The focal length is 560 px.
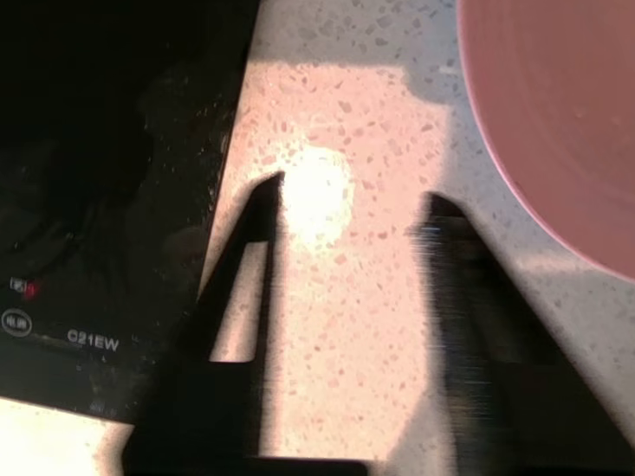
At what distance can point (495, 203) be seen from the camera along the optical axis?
0.22 metres

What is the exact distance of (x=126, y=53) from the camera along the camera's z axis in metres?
0.19

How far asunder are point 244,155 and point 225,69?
0.106 ft

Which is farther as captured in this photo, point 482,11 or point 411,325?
point 411,325

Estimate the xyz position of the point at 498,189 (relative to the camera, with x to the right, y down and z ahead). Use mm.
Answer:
(70, -19, 221)

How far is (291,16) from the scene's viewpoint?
0.19 m

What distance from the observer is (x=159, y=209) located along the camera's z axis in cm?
21.6

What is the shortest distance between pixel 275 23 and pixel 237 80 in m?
0.02

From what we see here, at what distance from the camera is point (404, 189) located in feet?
0.72

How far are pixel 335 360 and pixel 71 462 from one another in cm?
14.6

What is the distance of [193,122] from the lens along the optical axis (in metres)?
0.20

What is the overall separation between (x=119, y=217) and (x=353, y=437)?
15.3 cm

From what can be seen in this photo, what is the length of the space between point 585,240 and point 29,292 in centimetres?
21.3

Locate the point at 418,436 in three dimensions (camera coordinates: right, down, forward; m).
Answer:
(0.049, 0.096, 0.280)

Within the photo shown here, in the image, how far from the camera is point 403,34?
0.631ft

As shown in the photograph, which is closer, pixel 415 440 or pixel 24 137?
pixel 24 137

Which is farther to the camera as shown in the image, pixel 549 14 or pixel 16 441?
pixel 16 441

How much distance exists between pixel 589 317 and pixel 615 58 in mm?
113

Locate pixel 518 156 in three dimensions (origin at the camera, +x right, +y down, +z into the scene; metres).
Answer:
(0.065, -0.027, 0.184)

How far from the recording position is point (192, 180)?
0.21 metres

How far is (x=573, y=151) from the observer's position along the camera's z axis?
19.8 centimetres
